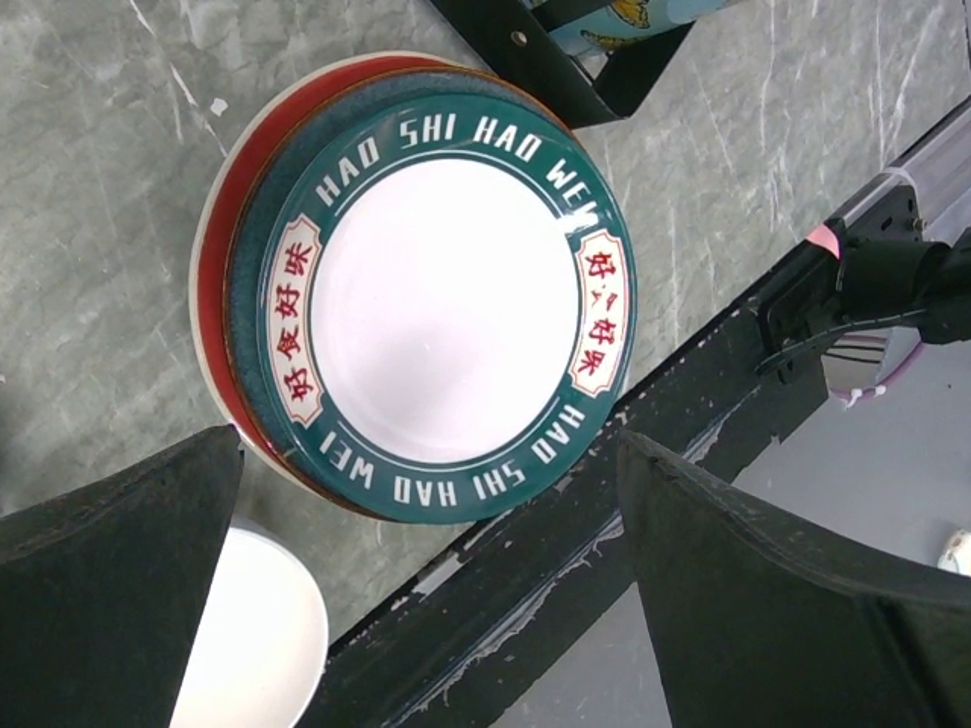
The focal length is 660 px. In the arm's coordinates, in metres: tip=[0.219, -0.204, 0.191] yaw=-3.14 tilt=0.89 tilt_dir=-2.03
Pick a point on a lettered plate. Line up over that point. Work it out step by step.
Lettered plate: at (446, 291)
Going straight down, the gripper lands at: (275, 374)
Error right in the image ~ 0.088 m
Error up in the image ~ 0.034 m
Image right, in the arm's axes = (cos(yaw), sin(yaw)) = (cos(-3.14), sin(-3.14)) = (-1.000, -0.002)
Image up, in the arm's axes = (-sin(yaw), cos(yaw)) = (0.002, -1.000)
Move = error right * image right + error up * image up = 0.088 * (-1.000, -0.002) + 0.034 * (0.002, -1.000) = (-0.088, -0.034) m
New position = tip + move = (0.219, -0.204) + (-0.088, -0.034) = (0.131, -0.238) m
Length of the move = sqrt((-0.088)**2 + (-0.034)**2) = 0.094 m
Lined up before the move (within 0.02 m)? 0.094 >= 0.02, so no
